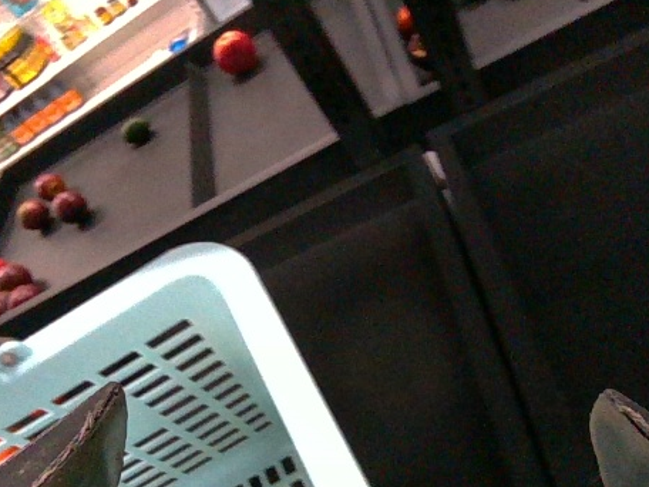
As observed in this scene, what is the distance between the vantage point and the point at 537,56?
814 millimetres

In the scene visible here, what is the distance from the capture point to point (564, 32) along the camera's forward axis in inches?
31.34

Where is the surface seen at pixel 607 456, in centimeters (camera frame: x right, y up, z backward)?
(4.8, -3.6, -9.5)

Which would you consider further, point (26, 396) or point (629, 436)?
point (26, 396)

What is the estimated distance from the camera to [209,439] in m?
0.374

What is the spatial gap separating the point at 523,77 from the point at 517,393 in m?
0.493

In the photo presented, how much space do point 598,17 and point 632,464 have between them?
839mm

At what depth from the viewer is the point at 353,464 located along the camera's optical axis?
0.679 ft

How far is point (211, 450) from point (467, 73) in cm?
58.1

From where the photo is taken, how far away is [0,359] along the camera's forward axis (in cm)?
26.4

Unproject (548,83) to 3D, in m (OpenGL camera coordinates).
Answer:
(0.279, 0.199, -0.724)

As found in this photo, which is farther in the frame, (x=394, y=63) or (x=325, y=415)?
(x=394, y=63)

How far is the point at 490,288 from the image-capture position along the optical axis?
0.602 m

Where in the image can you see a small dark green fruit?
(138, 131)

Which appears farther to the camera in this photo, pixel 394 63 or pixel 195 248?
pixel 394 63

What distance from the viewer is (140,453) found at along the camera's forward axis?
0.351 m

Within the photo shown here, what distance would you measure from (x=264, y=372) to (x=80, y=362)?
0.356ft

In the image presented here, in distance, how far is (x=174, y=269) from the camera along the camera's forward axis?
0.277 m
